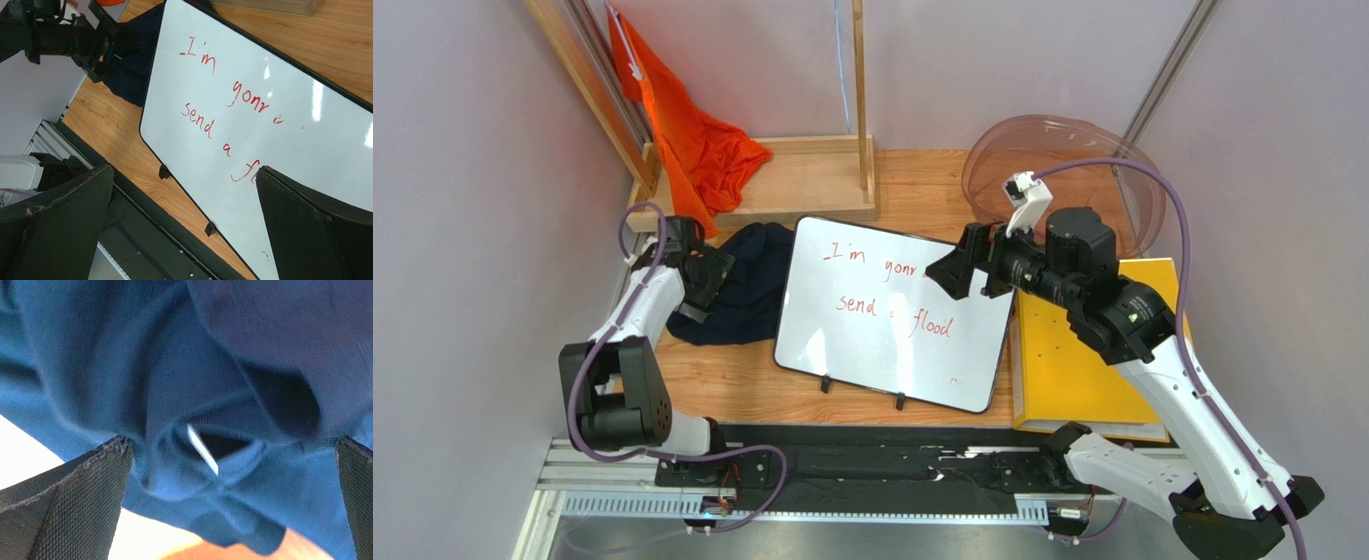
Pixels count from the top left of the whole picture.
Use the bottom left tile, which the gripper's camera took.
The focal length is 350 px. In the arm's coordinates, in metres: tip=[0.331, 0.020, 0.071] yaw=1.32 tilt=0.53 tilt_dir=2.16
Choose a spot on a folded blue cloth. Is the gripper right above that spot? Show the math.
Folded blue cloth: at (250, 348)
Spot straight below the gripper: (233, 442)
Error right in the image ≈ 0.007 m
Error up in the image ≈ 0.042 m
Image right, in the arm's axes = (cos(yaw), sin(yaw)) = (cos(1.32), sin(1.32)) = (0.248, 0.969)
Image up, in the arm's axes = (-sin(yaw), cos(yaw)) = (-0.969, 0.248)
Move = error right × image right + error up × image up = 0.007 × (0.248, 0.969) + 0.042 × (-0.969, 0.248) = (-0.039, 0.017) m
Target = tip + move = (0.331, 0.020) + (-0.039, 0.017) = (0.292, 0.037) m
Distance to move = √((-0.039)² + 0.017²) = 0.043 m
Lined up (within 0.02 m)? 0.043 ≥ 0.02, so no
